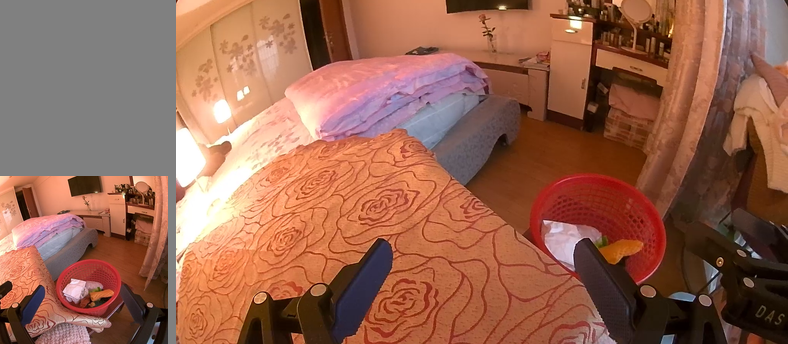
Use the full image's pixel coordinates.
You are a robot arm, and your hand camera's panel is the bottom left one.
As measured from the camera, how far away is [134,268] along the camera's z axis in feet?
3.15

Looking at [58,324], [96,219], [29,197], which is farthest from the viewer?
[29,197]

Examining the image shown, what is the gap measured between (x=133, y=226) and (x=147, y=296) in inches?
45.29

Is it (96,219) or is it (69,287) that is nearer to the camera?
(69,287)

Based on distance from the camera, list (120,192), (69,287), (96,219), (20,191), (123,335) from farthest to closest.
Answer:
(20,191) > (96,219) > (120,192) > (123,335) > (69,287)

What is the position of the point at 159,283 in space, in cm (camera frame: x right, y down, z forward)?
(78.0, 24.4, 71.1)

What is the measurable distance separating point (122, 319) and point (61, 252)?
884 millimetres

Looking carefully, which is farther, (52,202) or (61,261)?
(52,202)

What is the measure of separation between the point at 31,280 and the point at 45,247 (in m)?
0.72

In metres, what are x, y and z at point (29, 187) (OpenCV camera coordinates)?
(-2.427, -3.260, 2.729)

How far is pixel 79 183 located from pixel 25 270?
2.22 metres

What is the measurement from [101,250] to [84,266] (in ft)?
3.34

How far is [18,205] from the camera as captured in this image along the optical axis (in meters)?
2.53

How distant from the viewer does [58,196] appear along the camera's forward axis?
2.42 metres

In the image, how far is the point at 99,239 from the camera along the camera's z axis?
159.8cm

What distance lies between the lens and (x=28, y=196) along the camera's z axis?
2782 millimetres

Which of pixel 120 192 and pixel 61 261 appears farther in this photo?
pixel 120 192

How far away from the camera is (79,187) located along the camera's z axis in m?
1.70

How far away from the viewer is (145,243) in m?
1.22

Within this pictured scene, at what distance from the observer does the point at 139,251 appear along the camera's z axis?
1188 millimetres

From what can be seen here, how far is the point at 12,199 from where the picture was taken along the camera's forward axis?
86.90 inches

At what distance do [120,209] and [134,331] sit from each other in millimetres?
1477

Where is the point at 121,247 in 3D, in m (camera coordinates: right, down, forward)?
(0.566, -0.190, 1.324)
